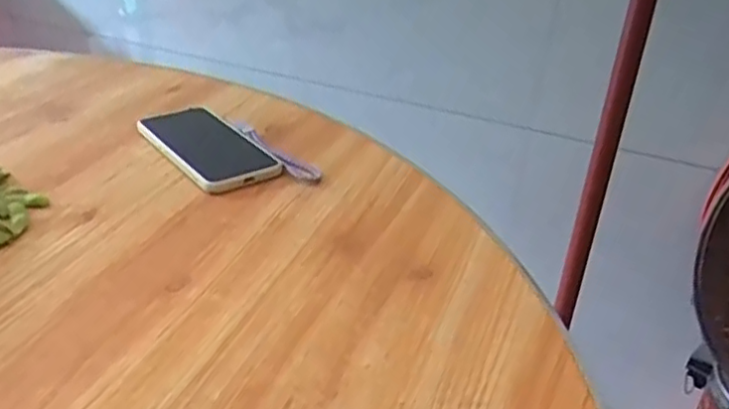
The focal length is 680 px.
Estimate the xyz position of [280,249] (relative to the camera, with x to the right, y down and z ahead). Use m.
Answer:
(-0.064, 0.034, 0.519)

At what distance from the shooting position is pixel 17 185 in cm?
58.1

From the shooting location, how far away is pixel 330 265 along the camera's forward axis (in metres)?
0.511

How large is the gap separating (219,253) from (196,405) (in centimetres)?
15.0

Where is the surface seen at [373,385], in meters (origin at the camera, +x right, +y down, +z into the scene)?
(0.006, 0.109, 0.407)

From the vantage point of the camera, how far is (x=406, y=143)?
5.107 feet

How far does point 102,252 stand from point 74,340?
0.324 feet

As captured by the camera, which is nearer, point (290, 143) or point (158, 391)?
point (158, 391)

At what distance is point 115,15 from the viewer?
2.032m

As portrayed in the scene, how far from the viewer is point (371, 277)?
0.503 meters

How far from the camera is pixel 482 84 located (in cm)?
122.5

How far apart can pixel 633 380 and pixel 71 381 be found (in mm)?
1270

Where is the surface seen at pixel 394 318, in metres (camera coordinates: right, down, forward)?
(0.021, 0.077, 0.461)

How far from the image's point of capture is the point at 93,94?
0.771 metres

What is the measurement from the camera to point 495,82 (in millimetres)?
1196

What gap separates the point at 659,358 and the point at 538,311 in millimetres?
1017

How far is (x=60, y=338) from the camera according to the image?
0.425 m

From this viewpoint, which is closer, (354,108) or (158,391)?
(158,391)

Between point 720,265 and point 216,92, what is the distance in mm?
842

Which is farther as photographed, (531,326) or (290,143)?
(290,143)

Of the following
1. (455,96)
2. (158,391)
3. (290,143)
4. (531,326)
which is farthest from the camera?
(455,96)

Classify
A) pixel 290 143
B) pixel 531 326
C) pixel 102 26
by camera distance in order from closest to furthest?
pixel 531 326 → pixel 290 143 → pixel 102 26

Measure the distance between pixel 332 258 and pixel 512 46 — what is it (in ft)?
2.196
